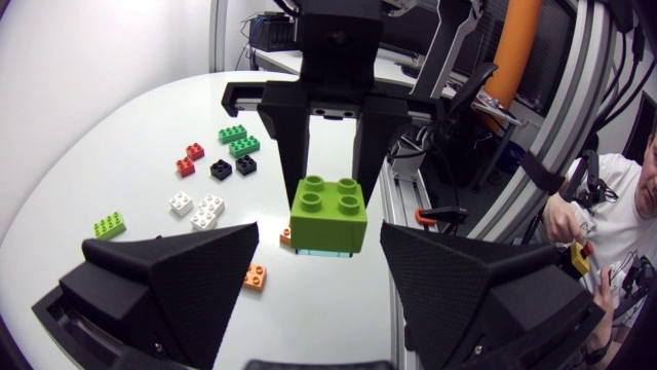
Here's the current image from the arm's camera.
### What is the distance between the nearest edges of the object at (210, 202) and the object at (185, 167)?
Roughly 93 millimetres

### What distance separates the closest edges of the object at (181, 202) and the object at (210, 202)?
Roughly 20 millimetres

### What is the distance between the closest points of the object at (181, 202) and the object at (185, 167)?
Roughly 63 millimetres

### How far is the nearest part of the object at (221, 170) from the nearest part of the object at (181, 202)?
Roughly 74 millimetres

